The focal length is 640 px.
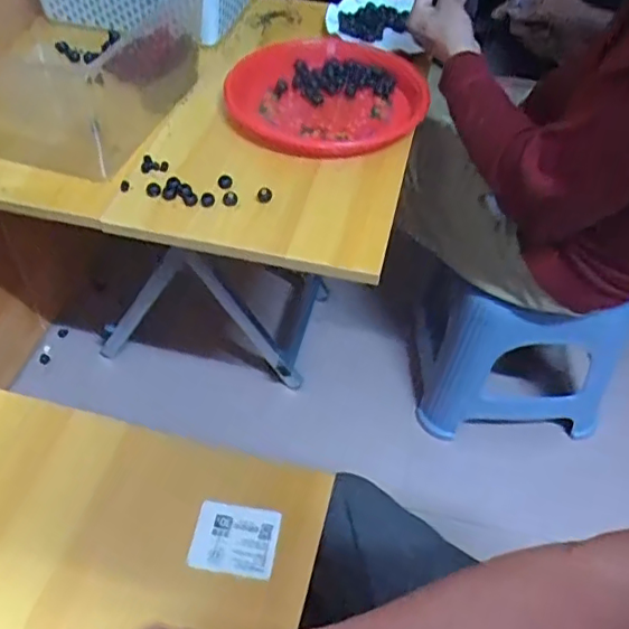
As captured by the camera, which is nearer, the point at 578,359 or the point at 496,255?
the point at 496,255

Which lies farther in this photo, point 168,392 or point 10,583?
point 168,392

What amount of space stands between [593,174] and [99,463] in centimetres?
52.9

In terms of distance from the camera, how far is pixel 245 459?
19.73 inches

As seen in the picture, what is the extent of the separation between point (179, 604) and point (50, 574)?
91mm

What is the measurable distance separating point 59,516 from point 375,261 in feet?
1.401

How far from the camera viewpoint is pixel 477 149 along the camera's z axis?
82.3 centimetres

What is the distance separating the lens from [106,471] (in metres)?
0.489

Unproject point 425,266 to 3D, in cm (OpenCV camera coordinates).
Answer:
(17.3, -7.4, 99.8)

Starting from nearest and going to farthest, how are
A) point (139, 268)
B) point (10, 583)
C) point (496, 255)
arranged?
point (10, 583), point (496, 255), point (139, 268)

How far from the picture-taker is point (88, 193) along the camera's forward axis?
0.694 meters

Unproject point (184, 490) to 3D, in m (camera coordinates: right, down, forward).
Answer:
(-0.098, 0.132, 0.482)

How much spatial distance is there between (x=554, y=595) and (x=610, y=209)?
1.505 feet

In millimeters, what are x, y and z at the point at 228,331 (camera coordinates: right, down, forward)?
(-149, 30, 1118)

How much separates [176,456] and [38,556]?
4.56 inches

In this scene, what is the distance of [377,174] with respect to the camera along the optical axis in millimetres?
752

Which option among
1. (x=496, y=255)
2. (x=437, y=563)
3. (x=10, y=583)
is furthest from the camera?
(x=496, y=255)

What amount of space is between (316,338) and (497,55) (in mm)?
541

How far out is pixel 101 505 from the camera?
471 mm

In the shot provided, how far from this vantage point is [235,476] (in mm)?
488

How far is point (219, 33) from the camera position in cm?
90.5

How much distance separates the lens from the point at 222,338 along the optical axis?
1.137m

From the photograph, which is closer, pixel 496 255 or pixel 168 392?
pixel 496 255
